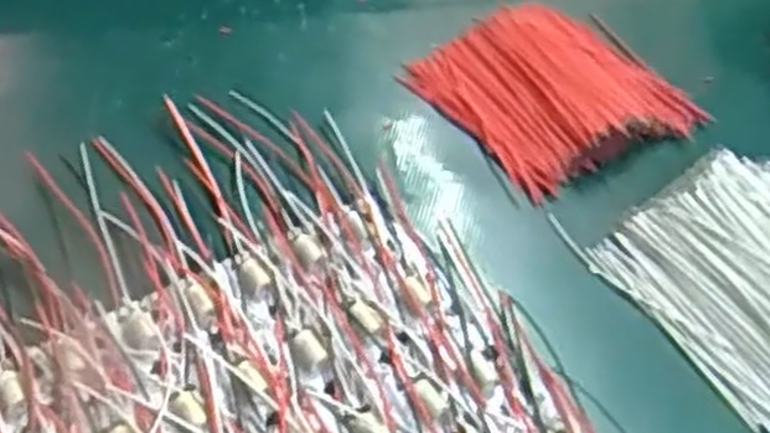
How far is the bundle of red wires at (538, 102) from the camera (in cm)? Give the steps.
Opposite edges: (403, 78), (708, 120)
Real size ≈ 13.5 cm
Size in the image = √((708 - 403)² + (120 - 78)²) = 308 px
Focal length ≈ 970 px
Distance from the camera = focal length × real size / size in the image = 970 × 13.5 / 308 = 42.5 cm
